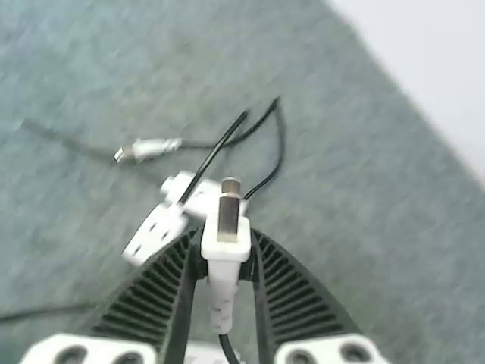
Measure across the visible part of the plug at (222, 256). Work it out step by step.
Actual size: about 1.5 cm
Opposite edges: (203, 256), (248, 256)
Apparent size = 248 - 203 = 45 px
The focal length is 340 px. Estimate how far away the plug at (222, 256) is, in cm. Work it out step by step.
Distance from the camera = focal length * actual size / apparent size = 340 * 1.5 / 45 = 11.3 cm
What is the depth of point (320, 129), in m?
0.387
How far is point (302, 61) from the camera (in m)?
0.416
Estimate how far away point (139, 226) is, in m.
0.301
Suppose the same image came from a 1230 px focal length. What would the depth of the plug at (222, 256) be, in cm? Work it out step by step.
Distance from the camera = focal length * actual size / apparent size = 1230 * 1.5 / 45 = 41.0 cm
